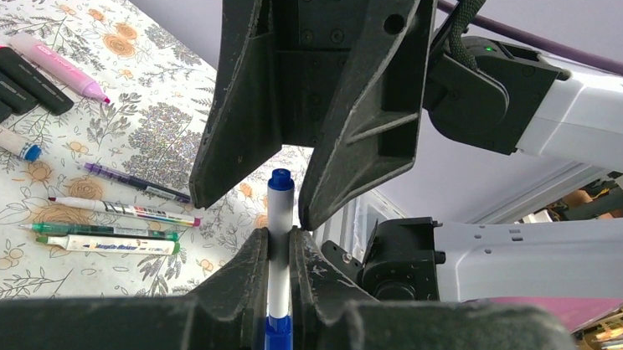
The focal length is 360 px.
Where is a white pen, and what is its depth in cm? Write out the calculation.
Position in the image: (131, 211)
Endpoints: (49, 197), (199, 222)
Span in the image = sqrt((199 - 49)^2 + (222 - 197)^2) = 152 px
Physical span: about 13.0 cm
Depth = focal length * physical span / span in the image = 360 * 13.0 / 152 = 30.8 cm
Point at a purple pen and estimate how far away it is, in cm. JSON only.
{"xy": [112, 175], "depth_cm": 33.9}
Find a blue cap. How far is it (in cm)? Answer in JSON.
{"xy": [280, 183], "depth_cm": 12.9}
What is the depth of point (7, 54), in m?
0.330
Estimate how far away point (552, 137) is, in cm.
23.0
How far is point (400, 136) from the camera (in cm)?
16.5
